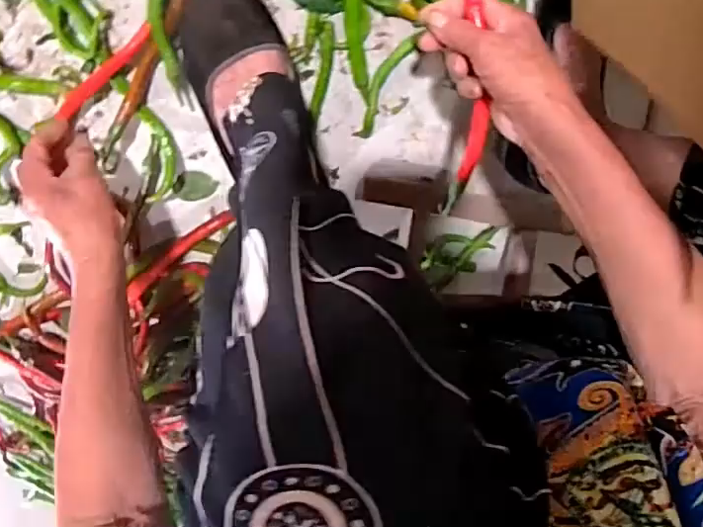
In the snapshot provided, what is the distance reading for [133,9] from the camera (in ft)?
1.461

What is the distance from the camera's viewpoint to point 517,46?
0.363 metres

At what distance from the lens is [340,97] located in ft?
1.769

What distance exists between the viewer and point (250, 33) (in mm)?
455

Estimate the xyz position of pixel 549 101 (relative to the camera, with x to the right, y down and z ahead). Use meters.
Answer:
(0.125, -0.095, 0.353)

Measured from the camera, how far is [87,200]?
42.9 cm

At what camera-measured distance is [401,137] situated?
1.906ft

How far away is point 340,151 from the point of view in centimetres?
57.9

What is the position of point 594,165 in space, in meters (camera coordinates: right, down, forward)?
(0.152, -0.055, 0.352)

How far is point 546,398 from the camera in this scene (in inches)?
11.61

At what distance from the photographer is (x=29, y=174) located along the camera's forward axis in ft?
1.415

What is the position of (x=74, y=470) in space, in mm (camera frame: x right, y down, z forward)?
(-185, 153, 378)

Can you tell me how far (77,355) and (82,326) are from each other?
0.022 m

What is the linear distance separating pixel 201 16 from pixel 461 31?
0.205 m
